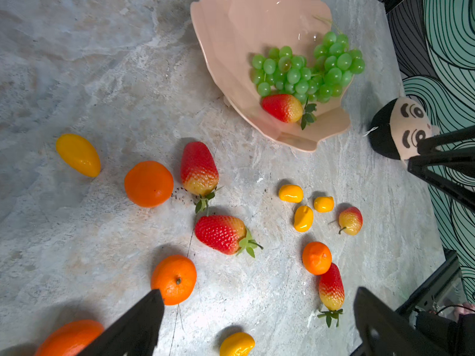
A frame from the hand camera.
Q1. How should the jaws travel relative to themselves to get to the black-haired plush doll at 401,129, in cm? Digits only. Count right and down and forward as positive.
A1. (+26.6, -0.3, +31.1)

